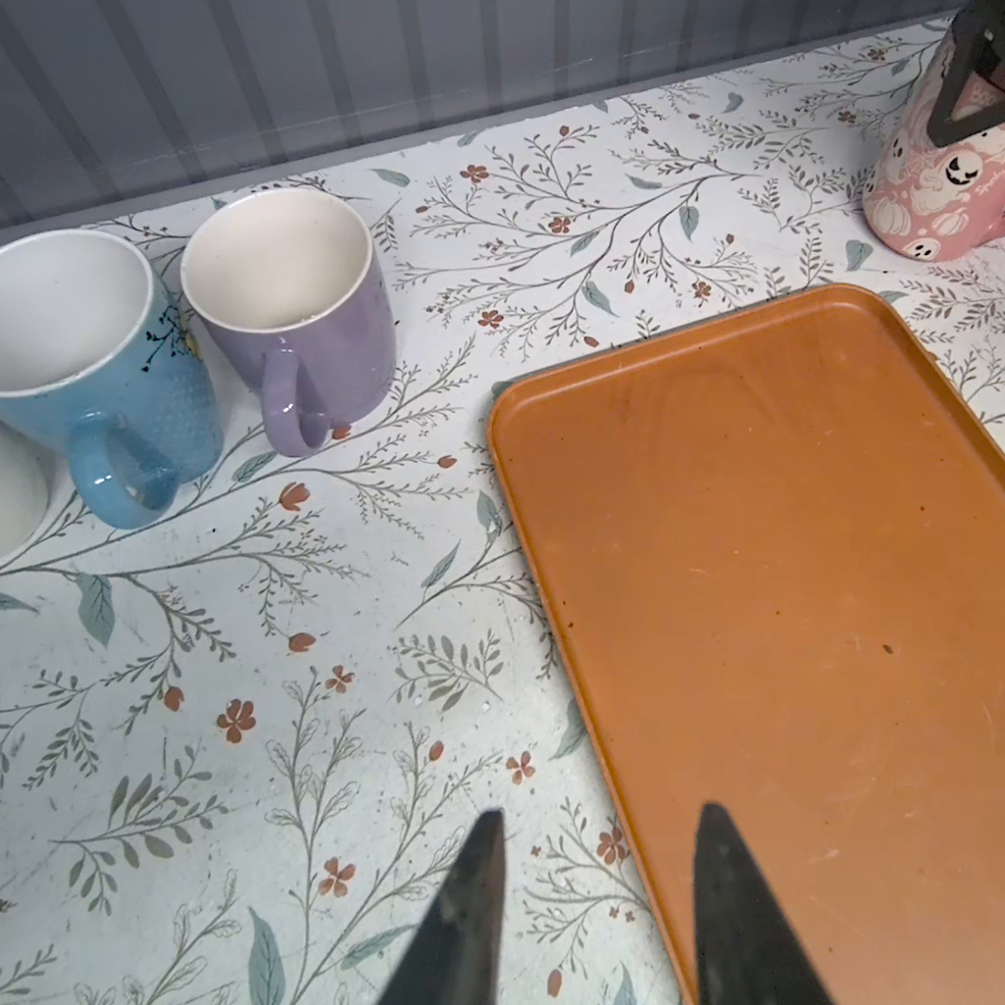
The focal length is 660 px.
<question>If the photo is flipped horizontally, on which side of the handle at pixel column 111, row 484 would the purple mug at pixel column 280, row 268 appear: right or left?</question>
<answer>Left</answer>
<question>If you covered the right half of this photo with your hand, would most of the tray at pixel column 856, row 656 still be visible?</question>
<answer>No</answer>
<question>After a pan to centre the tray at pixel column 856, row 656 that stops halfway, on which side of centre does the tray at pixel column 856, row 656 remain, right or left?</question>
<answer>Right</answer>
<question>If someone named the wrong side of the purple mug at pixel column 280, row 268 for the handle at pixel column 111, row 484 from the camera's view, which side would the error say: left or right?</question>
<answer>Right</answer>
